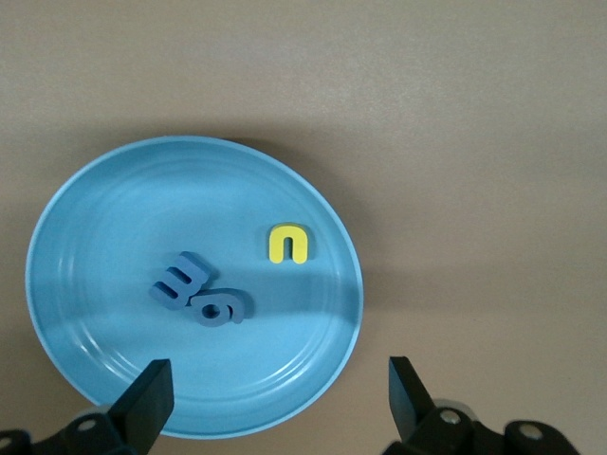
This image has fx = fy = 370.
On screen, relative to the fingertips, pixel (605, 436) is lower.
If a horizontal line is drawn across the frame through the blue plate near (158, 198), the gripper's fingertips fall below it.
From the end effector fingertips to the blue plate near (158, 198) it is 12.2 centimetres.
